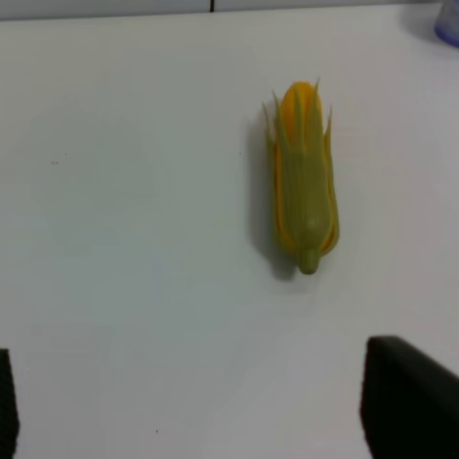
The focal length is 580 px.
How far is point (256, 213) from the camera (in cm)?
46.5
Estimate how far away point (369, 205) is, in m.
0.469
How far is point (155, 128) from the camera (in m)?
0.530
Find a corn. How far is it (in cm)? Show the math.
Pixel: (304, 183)
Endpoints: (271, 180), (332, 175)
Size in pixels = sqrt((332 - 271)**2 + (180 - 175)**2) = 61 px
True size ~ 4.6 cm
Distance = focal length * true size / size in pixels = 580 * 4.6 / 61 = 43.7 cm
